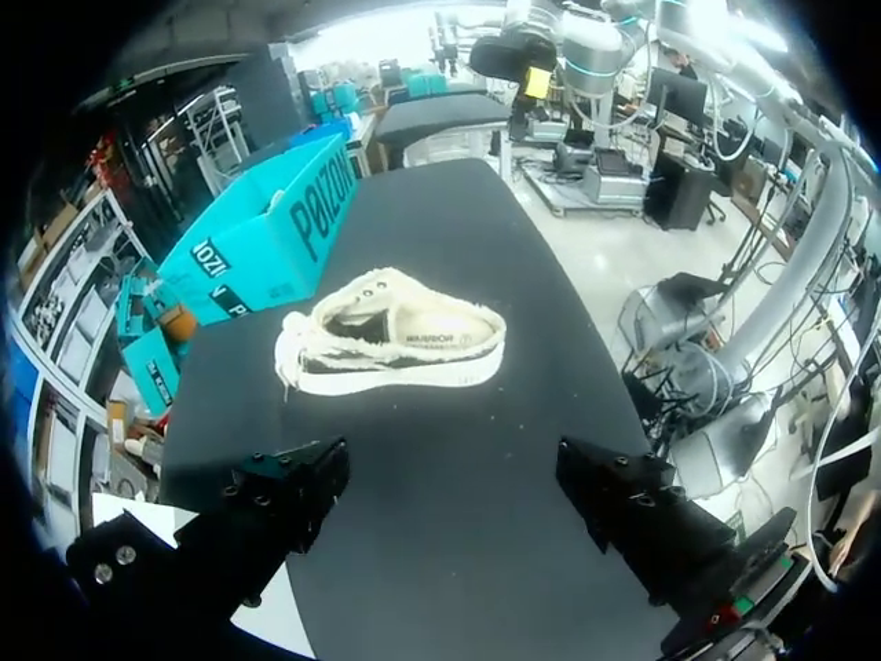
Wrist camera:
Query: how wide the shoe is?
Result: 11.7 cm
Query: What's nearer the camera in this picture, the shoe or the box?
Result: the shoe
Query: From the box at (262, 234), how far is the shoe at (393, 344)?
Result: 23.9 cm
